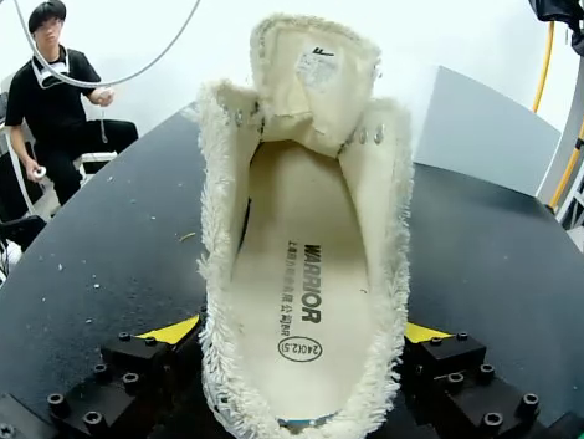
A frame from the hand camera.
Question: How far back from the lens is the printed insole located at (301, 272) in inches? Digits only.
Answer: 4.9

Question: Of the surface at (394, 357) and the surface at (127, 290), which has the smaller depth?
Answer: surface at (394, 357)

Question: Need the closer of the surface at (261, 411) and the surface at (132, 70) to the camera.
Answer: surface at (261, 411)

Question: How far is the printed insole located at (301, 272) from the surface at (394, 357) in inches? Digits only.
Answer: 2.5

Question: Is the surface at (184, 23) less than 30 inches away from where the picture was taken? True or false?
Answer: False.

